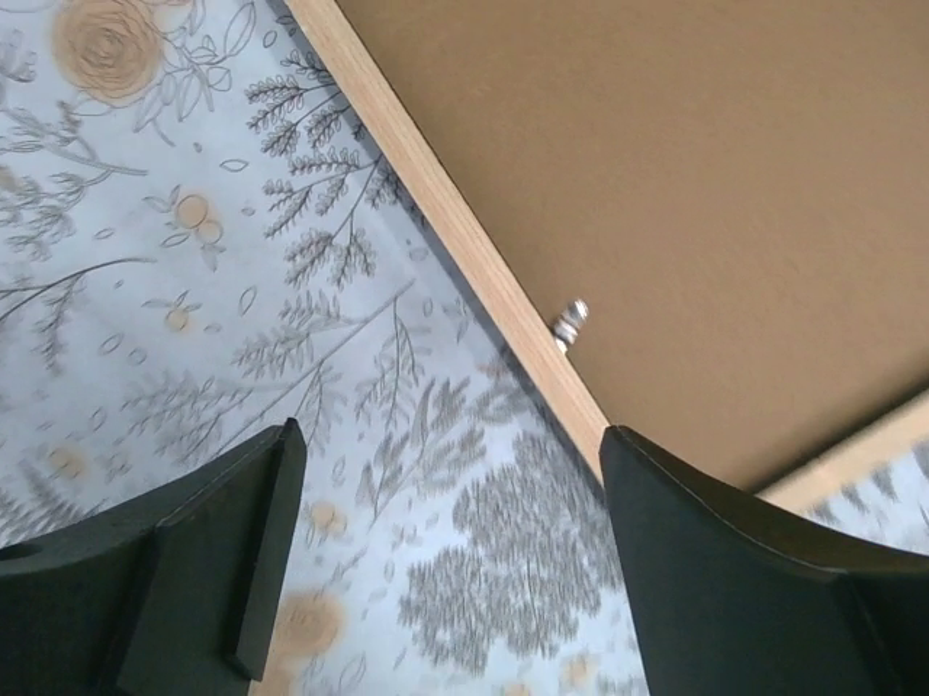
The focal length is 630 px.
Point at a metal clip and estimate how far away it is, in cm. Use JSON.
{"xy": [572, 319], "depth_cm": 23.7}
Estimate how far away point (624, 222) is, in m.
0.231
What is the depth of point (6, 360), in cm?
24.6
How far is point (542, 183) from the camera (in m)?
0.229
